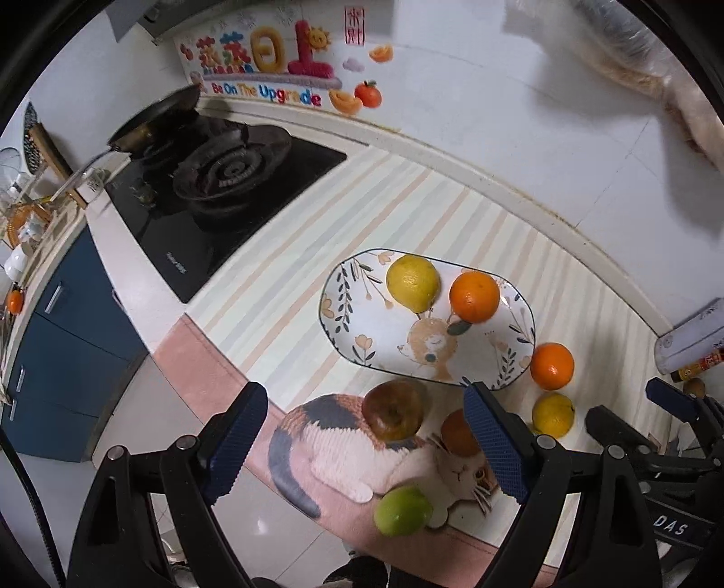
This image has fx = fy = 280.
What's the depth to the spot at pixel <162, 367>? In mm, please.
roughly 321 mm
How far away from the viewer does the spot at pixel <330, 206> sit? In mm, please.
roughly 433 mm
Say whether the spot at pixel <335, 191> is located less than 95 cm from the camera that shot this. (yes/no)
yes
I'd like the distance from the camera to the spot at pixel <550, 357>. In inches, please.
roughly 11.2 in
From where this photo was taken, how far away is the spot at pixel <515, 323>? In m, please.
roughly 0.332 m
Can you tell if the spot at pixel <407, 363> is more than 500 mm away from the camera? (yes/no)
no
